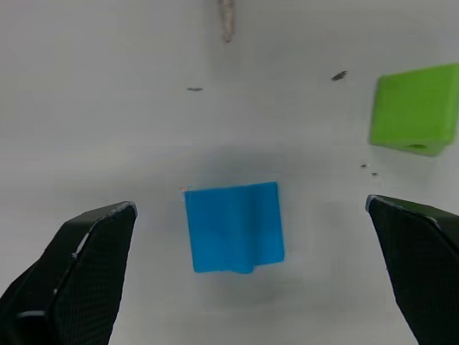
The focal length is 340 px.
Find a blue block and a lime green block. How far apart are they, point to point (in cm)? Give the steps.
Blue block: pixel (234, 222), depth ≈ 11.5 cm
Lime green block: pixel (416, 104), depth ≈ 13.0 cm
Difference across the image ≈ 8.4 cm
Depth difference = 13.0 − 11.5 = 1.5 cm
Total distance = √(difference across the image² + depth difference²) = √(8.4² + 1.5²) = 8.5 cm
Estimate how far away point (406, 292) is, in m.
0.084
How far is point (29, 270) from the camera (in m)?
0.063
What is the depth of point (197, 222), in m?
0.115
